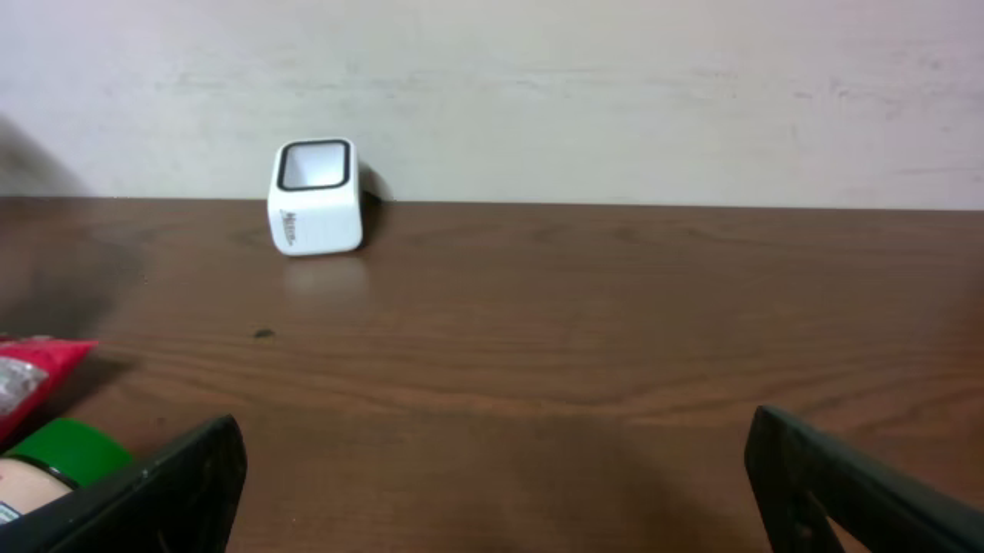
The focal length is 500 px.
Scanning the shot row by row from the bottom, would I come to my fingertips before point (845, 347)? Yes
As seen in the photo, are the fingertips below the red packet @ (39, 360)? Yes
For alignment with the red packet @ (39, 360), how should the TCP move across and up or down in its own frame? 28.8 centimeters left and 11.0 centimeters down
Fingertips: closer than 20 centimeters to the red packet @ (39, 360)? No
